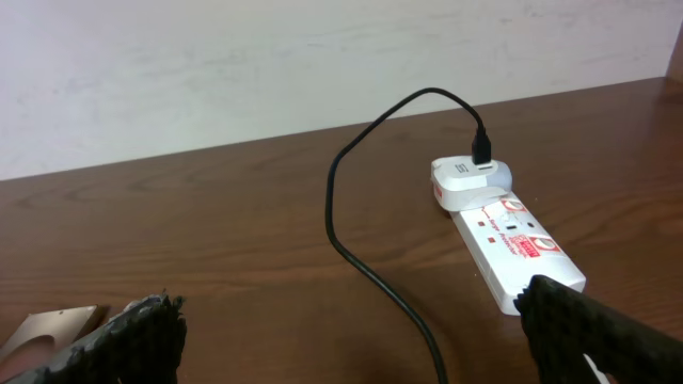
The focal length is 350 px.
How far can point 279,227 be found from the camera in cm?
39.3

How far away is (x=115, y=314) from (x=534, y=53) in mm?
658

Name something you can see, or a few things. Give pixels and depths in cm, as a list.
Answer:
- white adapter (467, 178): 31.9 cm

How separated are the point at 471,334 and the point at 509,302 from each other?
0.120ft

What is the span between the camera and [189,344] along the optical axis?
0.283 meters

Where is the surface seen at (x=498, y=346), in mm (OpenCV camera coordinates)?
(113, 109, 241)

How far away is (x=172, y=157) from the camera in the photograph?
606 millimetres

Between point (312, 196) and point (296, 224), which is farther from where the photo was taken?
point (312, 196)

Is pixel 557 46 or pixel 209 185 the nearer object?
pixel 209 185

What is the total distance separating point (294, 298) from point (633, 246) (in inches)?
11.67

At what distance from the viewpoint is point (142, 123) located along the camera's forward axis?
58.8 cm

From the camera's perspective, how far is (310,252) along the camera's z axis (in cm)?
35.2

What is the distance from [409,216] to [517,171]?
0.153 meters

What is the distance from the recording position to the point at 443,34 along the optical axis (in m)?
0.527

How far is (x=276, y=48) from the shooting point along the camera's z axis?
1.739 feet

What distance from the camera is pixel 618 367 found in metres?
0.063

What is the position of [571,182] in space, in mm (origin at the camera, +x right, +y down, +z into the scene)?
(259, -8, 382)

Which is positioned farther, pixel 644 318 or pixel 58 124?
pixel 58 124
